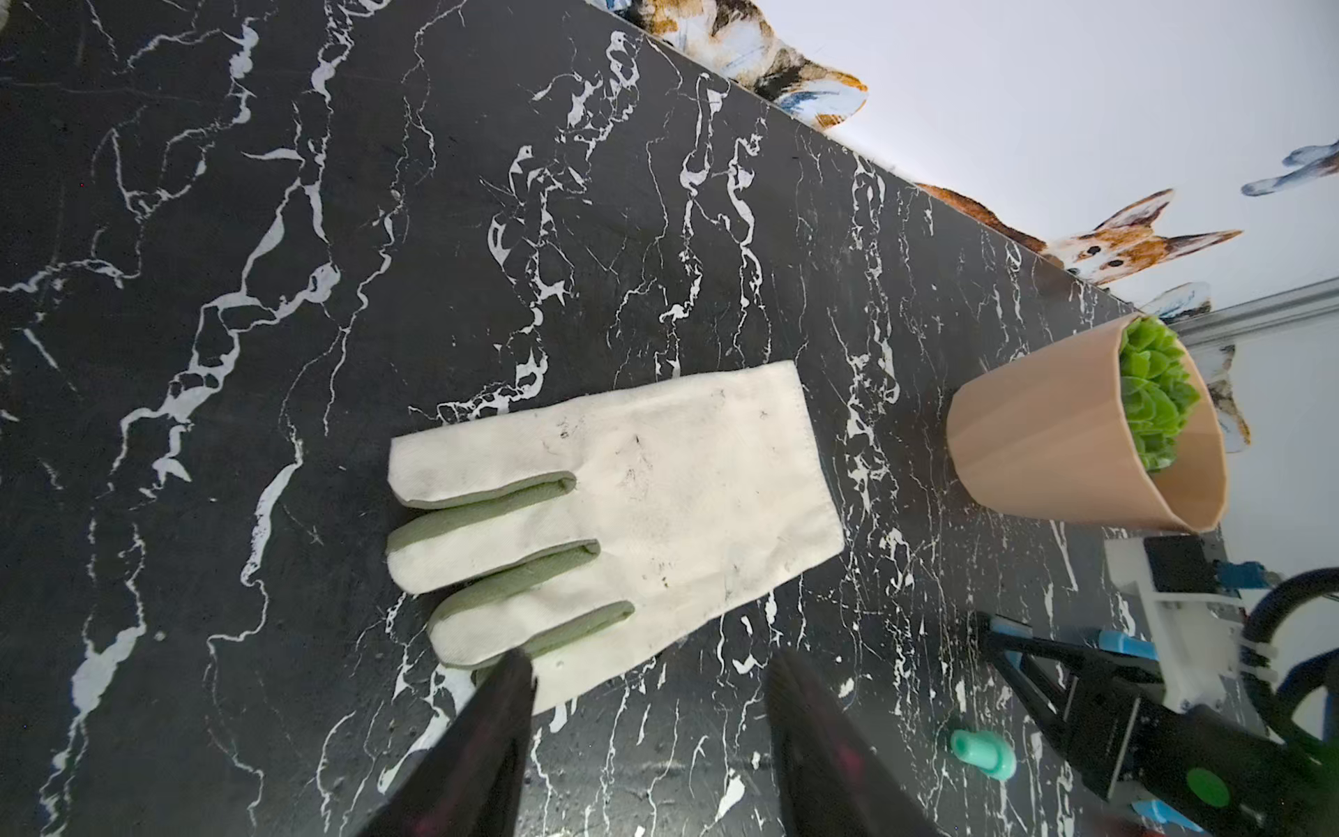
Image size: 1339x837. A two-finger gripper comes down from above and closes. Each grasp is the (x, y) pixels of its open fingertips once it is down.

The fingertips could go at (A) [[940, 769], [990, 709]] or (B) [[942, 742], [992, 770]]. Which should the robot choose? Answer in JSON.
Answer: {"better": "B", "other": "blocked"}

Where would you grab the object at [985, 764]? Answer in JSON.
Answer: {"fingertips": [[956, 711], [964, 790]]}

